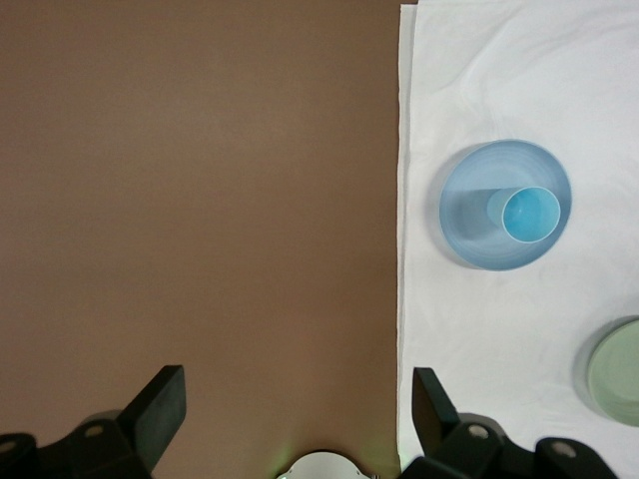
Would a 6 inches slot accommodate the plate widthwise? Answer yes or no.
No.
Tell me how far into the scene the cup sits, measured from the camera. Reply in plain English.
It's 21.7 inches away.
